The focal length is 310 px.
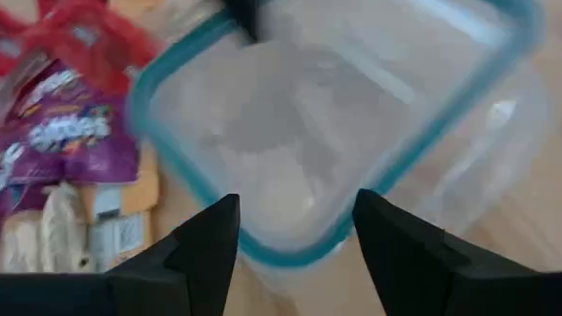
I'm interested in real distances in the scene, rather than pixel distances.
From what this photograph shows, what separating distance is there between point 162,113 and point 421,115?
168 millimetres

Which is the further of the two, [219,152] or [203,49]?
[203,49]

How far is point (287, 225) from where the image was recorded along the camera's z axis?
0.174 m

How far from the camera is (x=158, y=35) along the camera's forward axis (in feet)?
0.765

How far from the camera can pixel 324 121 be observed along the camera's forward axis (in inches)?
7.74

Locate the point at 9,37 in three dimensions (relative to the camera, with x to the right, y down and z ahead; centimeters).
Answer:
(-22.6, -10.0, 24.6)

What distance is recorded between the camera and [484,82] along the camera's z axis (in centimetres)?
19.7

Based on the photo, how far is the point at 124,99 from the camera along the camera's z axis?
196 mm

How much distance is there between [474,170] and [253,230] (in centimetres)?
12.9

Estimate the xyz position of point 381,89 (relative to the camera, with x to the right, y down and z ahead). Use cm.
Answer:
(6.4, -4.4, 20.2)

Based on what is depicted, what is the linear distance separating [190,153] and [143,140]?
32 millimetres

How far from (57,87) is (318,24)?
0.626ft

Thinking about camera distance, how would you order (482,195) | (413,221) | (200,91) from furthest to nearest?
(200,91), (482,195), (413,221)

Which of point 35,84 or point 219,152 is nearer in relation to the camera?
point 219,152

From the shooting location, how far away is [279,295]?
0.529 ft

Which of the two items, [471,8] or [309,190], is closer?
[309,190]

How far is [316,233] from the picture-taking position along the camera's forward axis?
17.1 centimetres

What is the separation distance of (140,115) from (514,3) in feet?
0.874

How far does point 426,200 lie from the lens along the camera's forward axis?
0.173 metres

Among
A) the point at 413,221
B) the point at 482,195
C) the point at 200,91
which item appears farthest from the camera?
the point at 200,91

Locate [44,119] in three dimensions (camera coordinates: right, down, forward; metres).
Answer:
(-0.144, -0.023, 0.182)

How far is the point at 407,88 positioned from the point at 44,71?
26.0cm

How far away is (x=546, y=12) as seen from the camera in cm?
21.3
